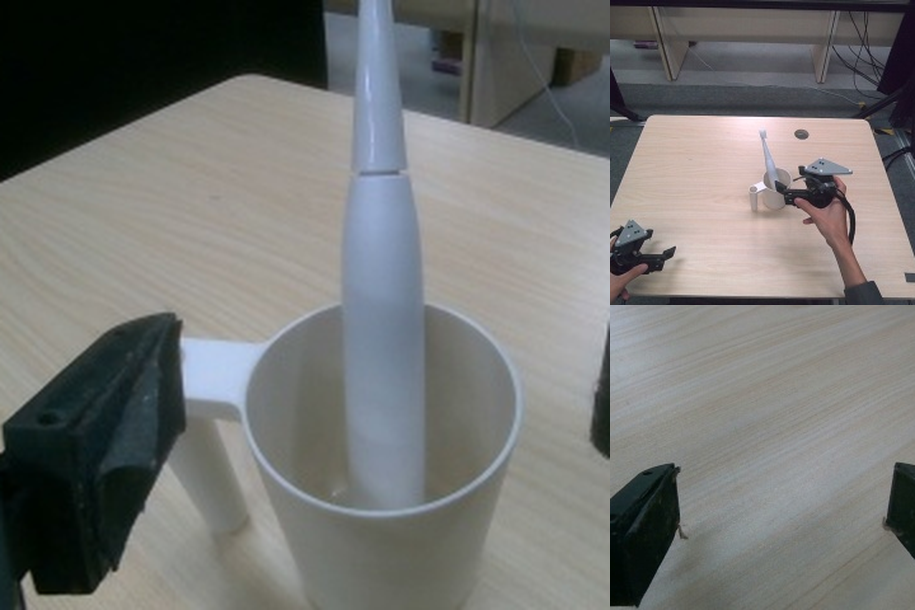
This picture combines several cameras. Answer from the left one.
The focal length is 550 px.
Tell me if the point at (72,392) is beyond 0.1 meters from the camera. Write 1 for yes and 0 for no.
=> 0
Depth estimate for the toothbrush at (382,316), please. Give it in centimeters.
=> I'd say 15.3 centimeters.
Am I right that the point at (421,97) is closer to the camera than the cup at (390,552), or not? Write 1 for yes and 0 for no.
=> 0
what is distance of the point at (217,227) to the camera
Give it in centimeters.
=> 39.7 centimeters or so.
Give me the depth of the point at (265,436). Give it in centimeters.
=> Its depth is about 16.3 centimeters.
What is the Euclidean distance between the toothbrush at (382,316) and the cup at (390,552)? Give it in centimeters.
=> Close to 6.1 centimeters.
